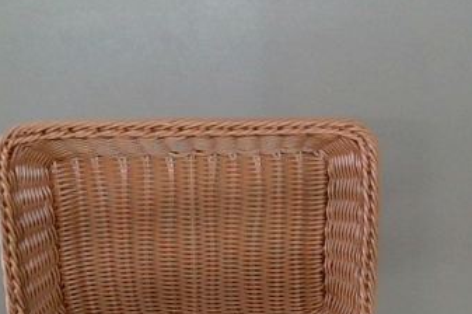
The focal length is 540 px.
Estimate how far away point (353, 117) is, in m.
0.54
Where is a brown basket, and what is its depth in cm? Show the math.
Location: (185, 129)
Endpoints: (2, 252), (377, 240)
Span in the image = √((377 − 2)² + (252 − 240)²) = 375 px
Actual span ≈ 34.4 cm
Distance from the camera = focal length × actual span ÷ span in the image = 540 × 34.4 ÷ 375 = 49.5 cm
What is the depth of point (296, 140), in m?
0.52
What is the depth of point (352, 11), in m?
0.52
